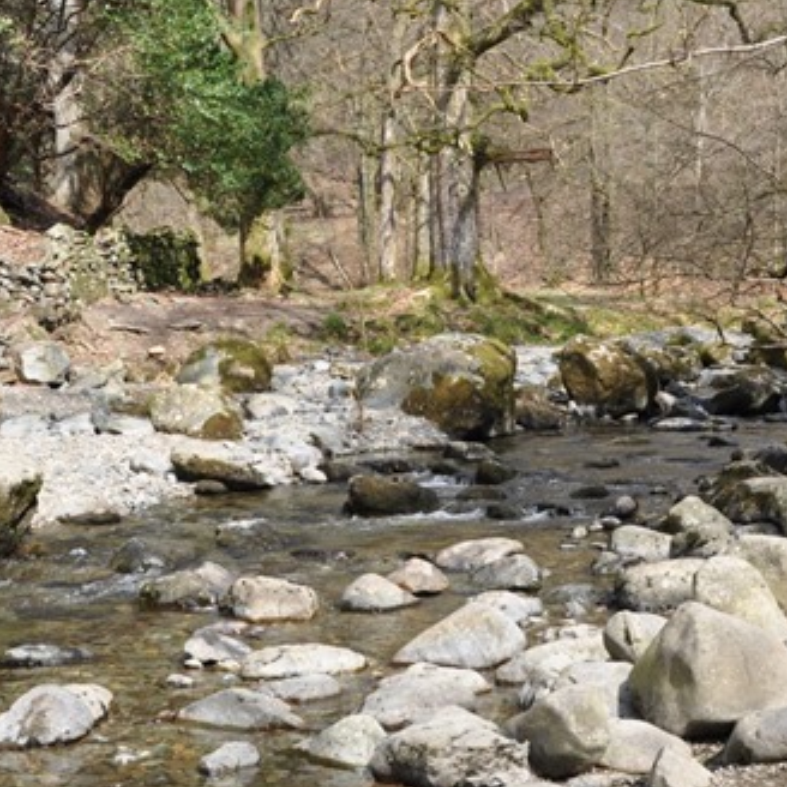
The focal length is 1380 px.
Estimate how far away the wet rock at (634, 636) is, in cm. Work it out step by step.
Edge pixels: (604, 626), (663, 626)
Actual size ≈ 28.3 cm
Size in pixels = 663 - 604 = 59 px
Depth = focal length × actual size / size in pixels = 1380 × 28.3 / 59 = 661.9 cm
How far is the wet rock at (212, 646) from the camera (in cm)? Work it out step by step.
Edge pixels: (182, 644), (251, 650)
Actual size ≈ 35.7 cm
Size in pixels = √((251 - 182)² + (650 - 644)²) = 69 px
Depth = focal length × actual size / size in pixels = 1380 × 35.7 / 69 = 714.0 cm
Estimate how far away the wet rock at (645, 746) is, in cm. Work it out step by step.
Edge pixels: (607, 745), (684, 745)
Actual size ≈ 30.1 cm
Size in pixels = 684 - 607 = 77 px
Depth = focal length × actual size / size in pixels = 1380 × 30.1 / 77 = 539.5 cm
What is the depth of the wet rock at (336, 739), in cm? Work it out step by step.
Edge pixels: (297, 745), (381, 744)
Actual size ≈ 34.4 cm
Size in pixels = √((381 - 297)² + (745 - 744)²) = 84 px
Depth = focal length × actual size / size in pixels = 1380 × 34.4 / 84 = 565.1 cm
